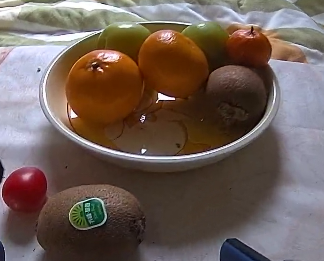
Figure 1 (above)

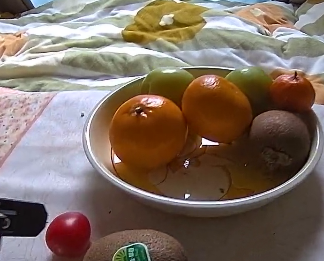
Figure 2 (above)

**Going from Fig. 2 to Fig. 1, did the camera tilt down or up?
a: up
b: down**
b

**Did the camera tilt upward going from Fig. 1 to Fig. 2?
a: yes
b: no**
a

